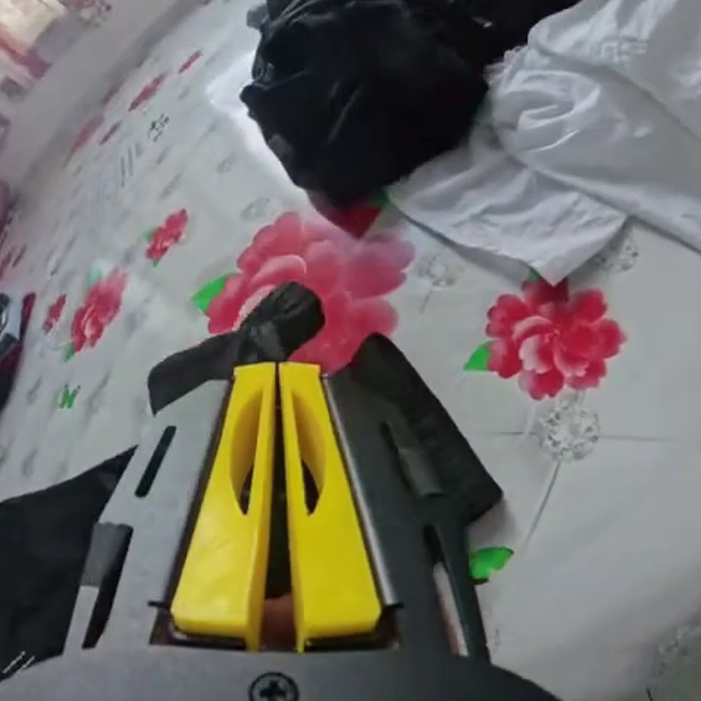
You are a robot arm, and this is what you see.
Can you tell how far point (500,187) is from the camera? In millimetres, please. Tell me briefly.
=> The distance from the camera to point (500,187) is 275mm.
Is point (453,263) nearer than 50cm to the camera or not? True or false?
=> true
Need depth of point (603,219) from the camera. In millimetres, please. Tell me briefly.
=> Seen from the camera, point (603,219) lies at a depth of 233mm.
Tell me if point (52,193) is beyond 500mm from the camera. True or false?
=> true
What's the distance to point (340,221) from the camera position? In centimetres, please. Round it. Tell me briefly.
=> In camera coordinates, point (340,221) has a depth of 34cm.
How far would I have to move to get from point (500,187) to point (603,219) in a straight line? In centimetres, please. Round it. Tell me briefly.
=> The vector from point (500,187) to point (603,219) has a length of 7cm.
